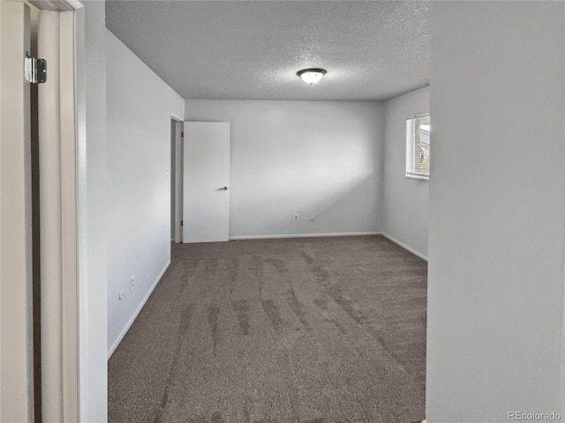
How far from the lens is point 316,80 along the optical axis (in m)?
4.20

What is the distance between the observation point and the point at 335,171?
674cm

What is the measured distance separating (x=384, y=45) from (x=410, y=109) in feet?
8.83

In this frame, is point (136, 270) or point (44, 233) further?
point (136, 270)

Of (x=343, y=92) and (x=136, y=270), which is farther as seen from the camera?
(x=343, y=92)

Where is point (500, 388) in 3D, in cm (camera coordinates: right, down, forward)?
(74, 60, 130)

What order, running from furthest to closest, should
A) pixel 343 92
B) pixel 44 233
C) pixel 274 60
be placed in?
pixel 343 92, pixel 274 60, pixel 44 233

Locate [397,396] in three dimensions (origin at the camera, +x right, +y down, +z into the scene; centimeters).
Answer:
(67, 108, 224)

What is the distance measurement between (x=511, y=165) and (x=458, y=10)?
2.30 feet

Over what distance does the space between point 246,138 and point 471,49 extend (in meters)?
5.22

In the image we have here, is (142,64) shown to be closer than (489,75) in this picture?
No

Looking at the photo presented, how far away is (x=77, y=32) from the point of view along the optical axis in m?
1.19

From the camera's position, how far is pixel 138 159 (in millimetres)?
3453

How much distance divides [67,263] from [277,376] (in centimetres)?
167

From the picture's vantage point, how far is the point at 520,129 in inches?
47.0

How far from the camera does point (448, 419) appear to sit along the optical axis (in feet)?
5.45

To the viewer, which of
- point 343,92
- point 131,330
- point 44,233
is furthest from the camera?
point 343,92

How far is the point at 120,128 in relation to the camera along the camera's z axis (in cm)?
297

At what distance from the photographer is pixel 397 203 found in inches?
249

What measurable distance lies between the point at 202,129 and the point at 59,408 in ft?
17.4

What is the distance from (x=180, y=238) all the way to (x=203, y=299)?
2.68 meters

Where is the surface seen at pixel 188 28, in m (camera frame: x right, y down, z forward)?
(-0.68, -1.32, 2.77)

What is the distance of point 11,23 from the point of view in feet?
3.69
